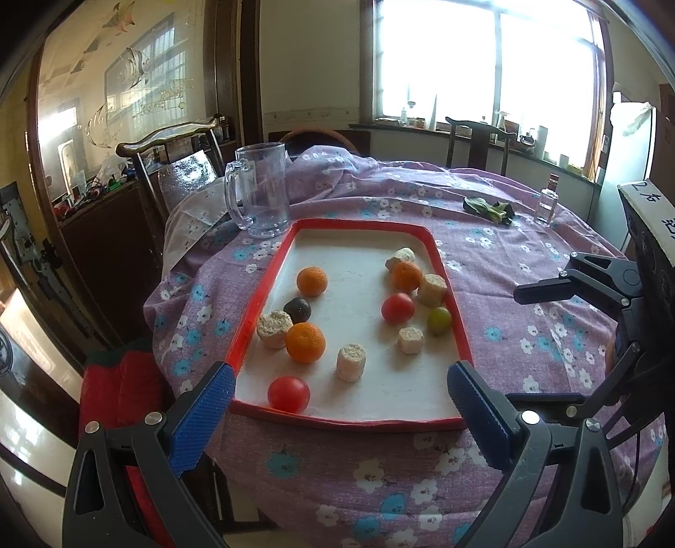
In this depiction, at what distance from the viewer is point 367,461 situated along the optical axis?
16.2cm

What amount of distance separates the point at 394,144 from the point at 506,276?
1.558 meters

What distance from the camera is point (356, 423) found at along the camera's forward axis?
158 mm

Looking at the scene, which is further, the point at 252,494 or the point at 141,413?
the point at 141,413

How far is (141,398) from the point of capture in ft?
1.115

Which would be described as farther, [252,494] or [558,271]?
[558,271]

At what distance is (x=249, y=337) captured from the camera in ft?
0.782

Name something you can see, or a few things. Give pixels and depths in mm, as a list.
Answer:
- red tray [262, 295]: 272 mm
- bench [527, 337]: 246 mm

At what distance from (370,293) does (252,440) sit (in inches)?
8.06

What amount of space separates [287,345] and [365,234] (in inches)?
9.28

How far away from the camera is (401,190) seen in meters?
0.580

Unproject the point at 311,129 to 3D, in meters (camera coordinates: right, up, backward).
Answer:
(-0.214, 1.156, -1.623)

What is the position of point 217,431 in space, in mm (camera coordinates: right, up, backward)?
(-106, -122, -178)

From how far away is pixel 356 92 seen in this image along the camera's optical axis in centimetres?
140.3

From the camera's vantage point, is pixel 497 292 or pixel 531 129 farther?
pixel 531 129

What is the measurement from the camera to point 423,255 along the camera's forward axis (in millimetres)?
366

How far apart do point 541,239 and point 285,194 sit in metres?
0.535

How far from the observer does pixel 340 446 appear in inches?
6.78
